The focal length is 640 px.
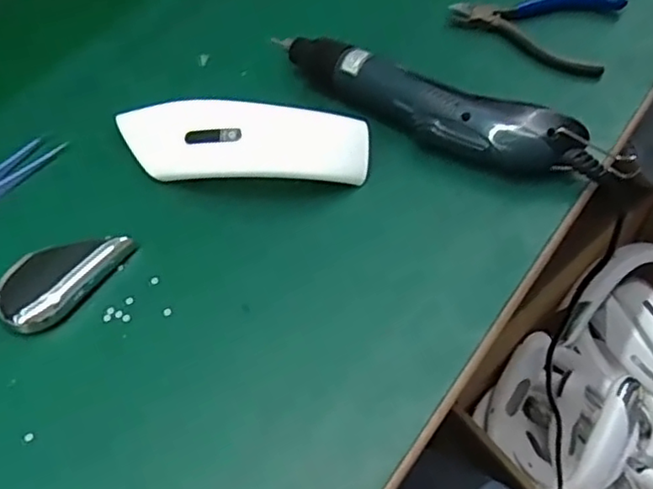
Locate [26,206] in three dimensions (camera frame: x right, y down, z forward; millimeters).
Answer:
(-196, -25, 428)

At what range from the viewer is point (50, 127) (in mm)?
461

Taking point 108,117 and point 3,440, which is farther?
point 108,117

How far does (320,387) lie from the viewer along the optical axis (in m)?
0.345

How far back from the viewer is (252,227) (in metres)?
0.408

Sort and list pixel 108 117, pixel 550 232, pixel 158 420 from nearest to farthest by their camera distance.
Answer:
pixel 158 420, pixel 550 232, pixel 108 117

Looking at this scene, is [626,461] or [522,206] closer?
[522,206]

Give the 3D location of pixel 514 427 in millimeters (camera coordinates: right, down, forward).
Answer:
(281, 273, 953)

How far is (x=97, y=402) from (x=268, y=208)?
151mm

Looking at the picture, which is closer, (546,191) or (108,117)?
(546,191)

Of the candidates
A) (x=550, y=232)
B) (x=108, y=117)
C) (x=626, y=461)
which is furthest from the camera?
(x=626, y=461)

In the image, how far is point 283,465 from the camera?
322 mm

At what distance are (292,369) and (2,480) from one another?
0.511 ft

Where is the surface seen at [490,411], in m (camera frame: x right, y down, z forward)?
(0.246, 0.251, 0.962)

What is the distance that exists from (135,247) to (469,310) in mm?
207

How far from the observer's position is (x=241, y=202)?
0.416 meters

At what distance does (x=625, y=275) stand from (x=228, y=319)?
0.775 meters

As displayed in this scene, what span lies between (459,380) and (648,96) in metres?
0.248

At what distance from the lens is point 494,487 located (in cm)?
47.8

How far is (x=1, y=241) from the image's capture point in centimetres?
41.3

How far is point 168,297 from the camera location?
0.384 metres

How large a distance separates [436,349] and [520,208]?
112 mm

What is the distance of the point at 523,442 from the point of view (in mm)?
947
